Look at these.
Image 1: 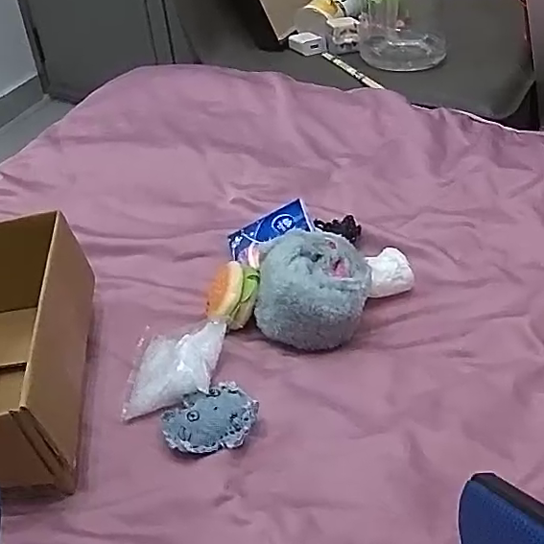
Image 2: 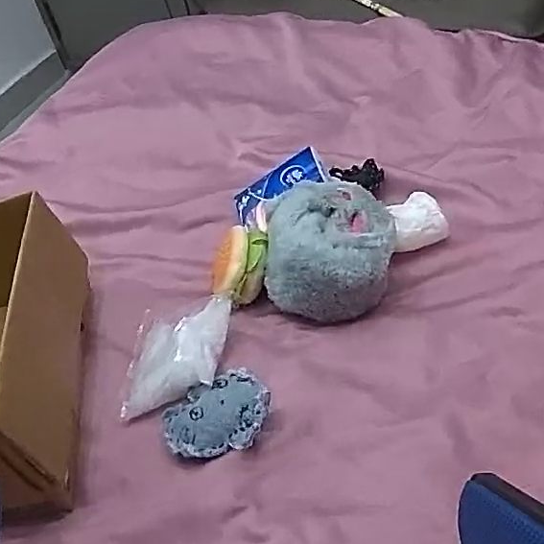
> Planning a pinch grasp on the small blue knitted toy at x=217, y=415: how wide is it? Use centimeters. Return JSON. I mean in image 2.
{"value_cm": 6.6}
